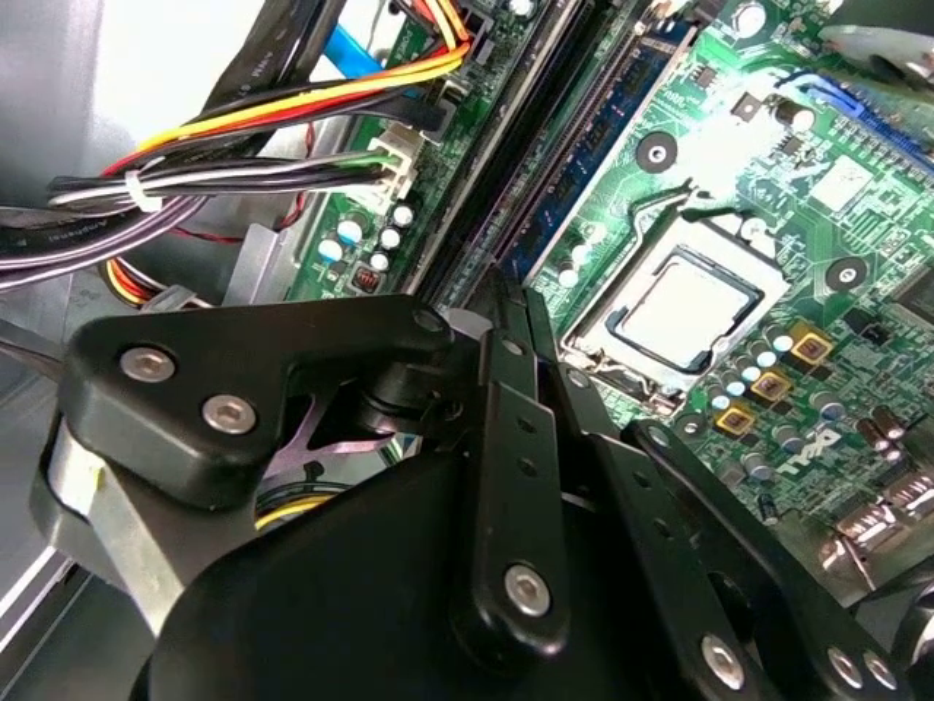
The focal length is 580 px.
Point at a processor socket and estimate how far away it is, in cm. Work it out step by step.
Position in the image: (676, 307)
Edge pixels: (610, 386), (738, 236)
Size in the image = sqrt((738 - 610)^2 + (386 - 236)^2) = 197 px
Actual size ≈ 6.6 cm
Distance from the camera = focal length * actual size / size in the image = 580 * 6.6 / 197 = 19.4 cm
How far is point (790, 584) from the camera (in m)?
0.09
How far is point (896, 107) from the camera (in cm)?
15.0
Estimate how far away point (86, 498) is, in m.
0.08
